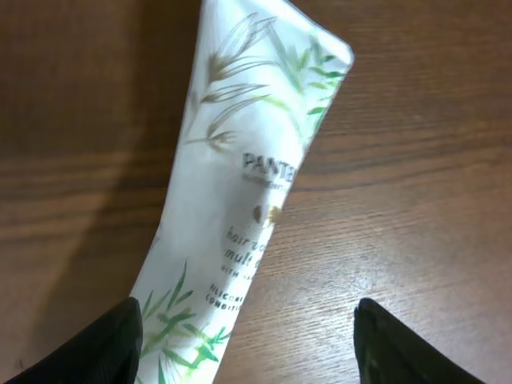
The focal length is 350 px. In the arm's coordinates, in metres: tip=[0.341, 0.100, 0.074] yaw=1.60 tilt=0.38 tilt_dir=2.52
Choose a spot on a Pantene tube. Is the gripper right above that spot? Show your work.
Pantene tube: at (271, 62)
Going straight down, the gripper lands at: (216, 263)
Gap right in the image ≈ 0.023 m
Gap up in the image ≈ 0.080 m
Image right, in the arm's axes = (cos(yaw), sin(yaw)) = (cos(1.60), sin(1.60)) = (-0.029, 1.000)
Image up, in the arm's axes = (-sin(yaw), cos(yaw)) = (-1.000, -0.029)
Move = gap right · image right + gap up · image up = 0.023 · (-0.029, 1.000) + 0.080 · (-1.000, -0.029) = (-0.081, 0.021) m
Target = tip + move = (0.341, 0.100) + (-0.081, 0.021) = (0.260, 0.121) m
Distance to move = √((-0.081)² + 0.021²) = 0.084 m
Lined up (within 0.02 m)? 0.084 ≥ 0.02, so no
